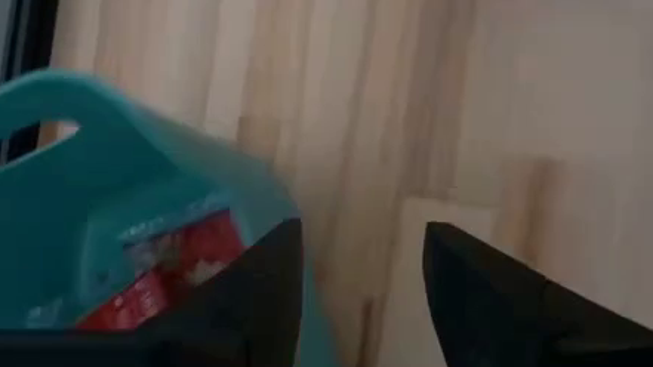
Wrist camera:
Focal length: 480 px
Query: From this vantage point, how far off is point [470, 123] (centimeters)?
Result: 21.7 centimetres
Query: Could you check which is nearer to the camera, the red popcorn bag at [169, 278] or point [459, 240]?
Result: point [459, 240]
Query: Tell me which of point [455, 95] and point [169, 246] sits nearer to the lens.
Result: point [455, 95]
Query: Find the depth of point [480, 141]. (in centimeters)
Result: 21.5 centimetres
Query: How much extra depth does point [79, 54] have over point [516, 293] (centimeters)?
Result: 23.5 centimetres
Query: So how far is point [455, 95] from the red popcorn bag at [169, 278] (centimeters)?
Result: 16.4 centimetres
